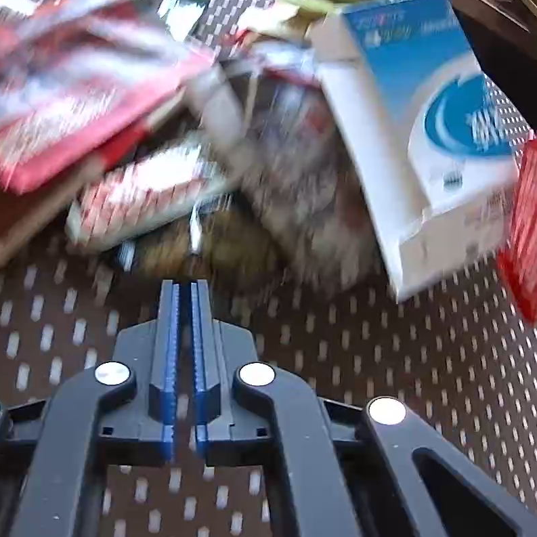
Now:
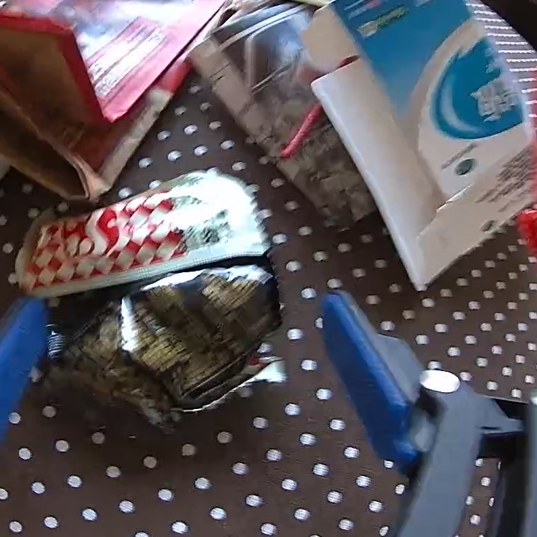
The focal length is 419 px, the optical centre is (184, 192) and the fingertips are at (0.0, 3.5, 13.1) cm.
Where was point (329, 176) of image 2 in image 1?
[321, 235]
